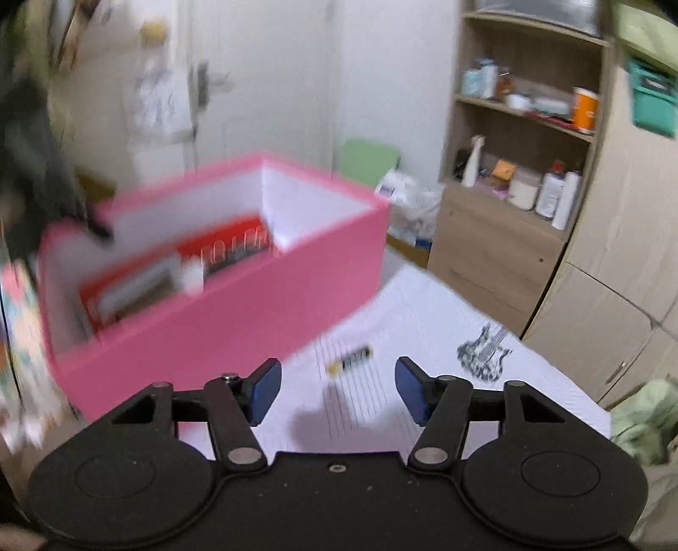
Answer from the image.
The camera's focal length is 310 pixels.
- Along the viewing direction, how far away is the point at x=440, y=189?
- Estimated at 1224 mm.
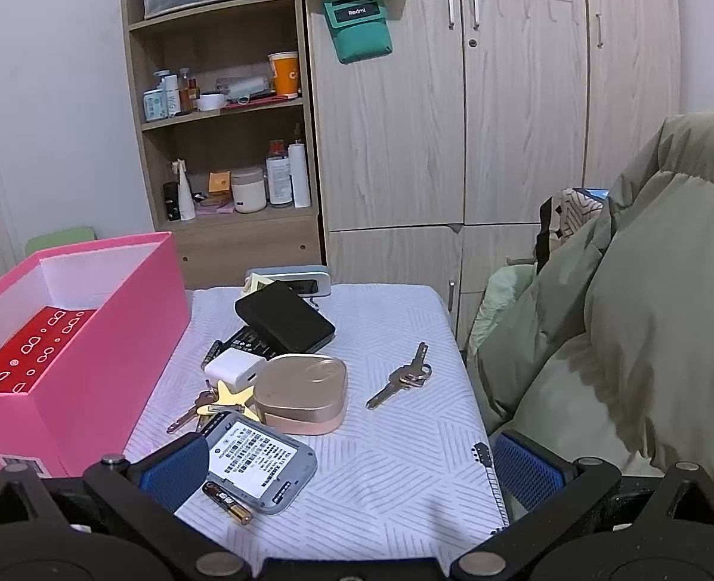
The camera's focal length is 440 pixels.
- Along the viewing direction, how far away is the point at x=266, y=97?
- Estimated at 1159 mm.
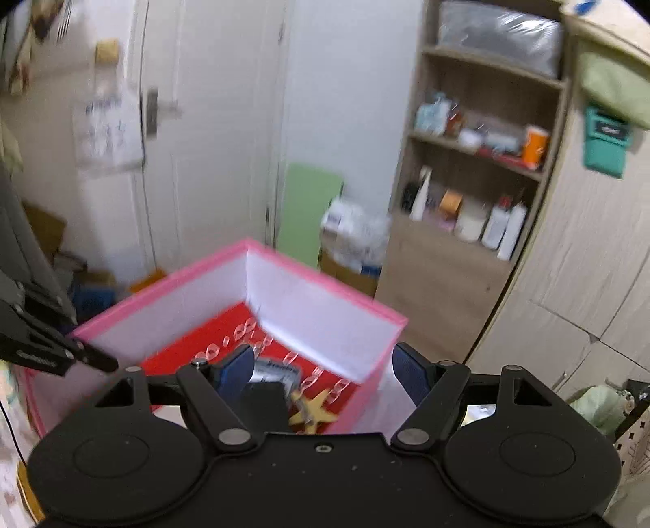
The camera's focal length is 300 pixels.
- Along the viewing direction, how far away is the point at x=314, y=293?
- Estimated at 291 mm.
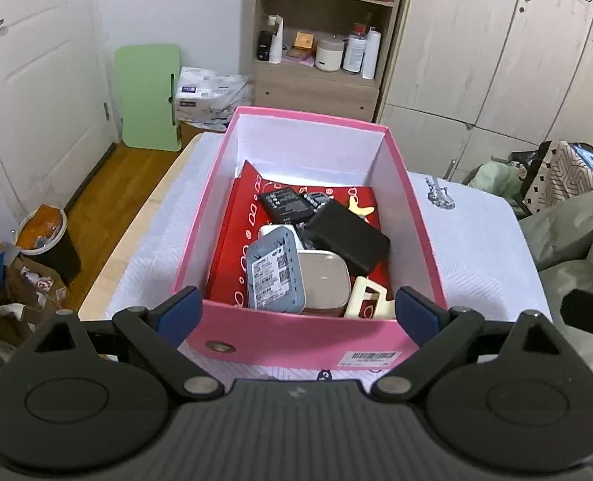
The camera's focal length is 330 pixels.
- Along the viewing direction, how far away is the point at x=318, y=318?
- Estimated at 222 mm.
